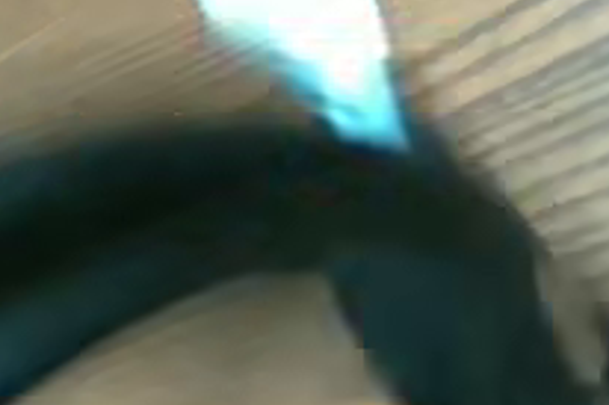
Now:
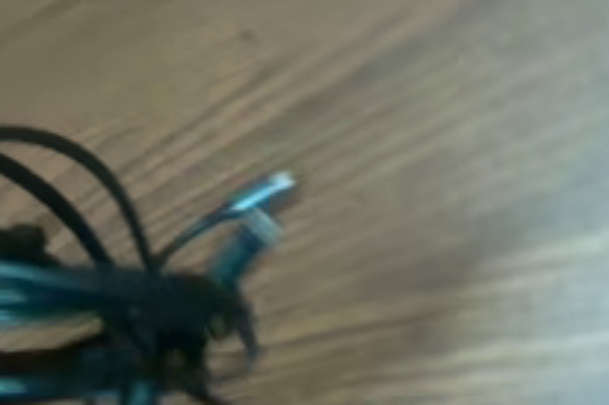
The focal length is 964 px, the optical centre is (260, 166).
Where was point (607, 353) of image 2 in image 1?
out of view
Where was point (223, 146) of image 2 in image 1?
[531, 71]
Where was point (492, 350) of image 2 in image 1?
out of view
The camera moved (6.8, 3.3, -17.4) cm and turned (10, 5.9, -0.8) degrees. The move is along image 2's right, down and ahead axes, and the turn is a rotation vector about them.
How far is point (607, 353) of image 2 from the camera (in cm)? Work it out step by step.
Same point in image 1: out of view, so can't triangulate
Estimated depth ≈ 35.3 cm
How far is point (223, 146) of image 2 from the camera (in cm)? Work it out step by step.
Same point in image 1: (531, 71)
Lens distortion: small
With the camera's turn undone = (531, 71) rotated by (-10, -5.9, 0.8) degrees = (426, 243)
Shift in x = 426 - 223 = 203 px
Pixels from centre = 426 - 260 = 166 px
Depth = (focal length · move right - pixels from centre · move ahead) / shift = (964 · 6.8 - 166 · (-17.4)) / 203 = (6555.2 - (-2888.4)) / 203 = 9443.6 / 203 = 46.5 cm
